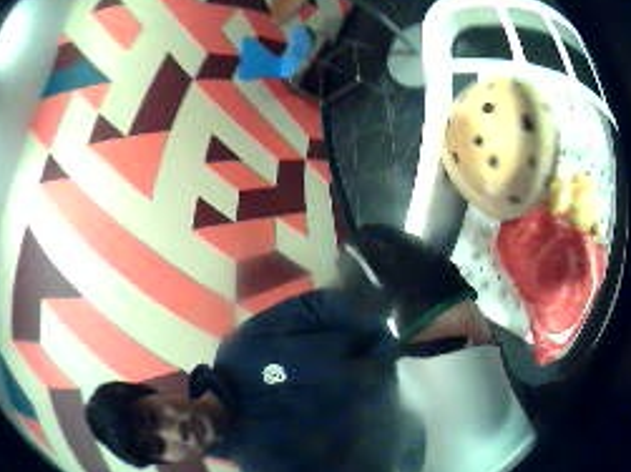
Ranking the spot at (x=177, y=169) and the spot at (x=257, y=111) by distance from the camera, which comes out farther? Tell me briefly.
the spot at (x=257, y=111)

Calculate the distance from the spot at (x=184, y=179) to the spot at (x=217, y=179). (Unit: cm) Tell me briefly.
Around 21.4cm, point to point.

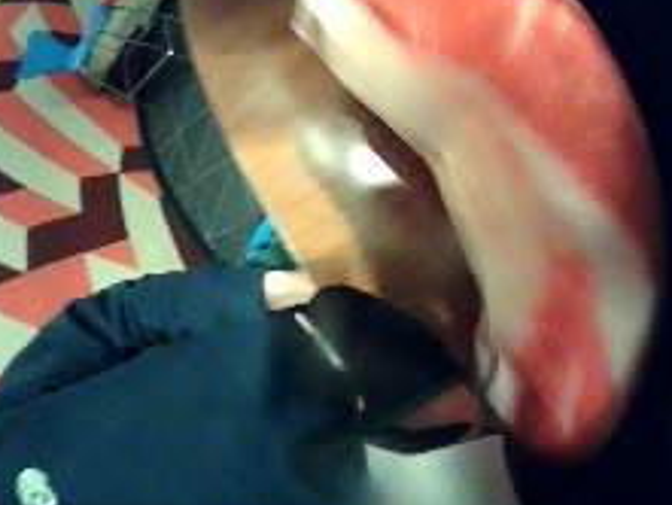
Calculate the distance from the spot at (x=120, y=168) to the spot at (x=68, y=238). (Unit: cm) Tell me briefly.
Around 63.5cm, point to point.

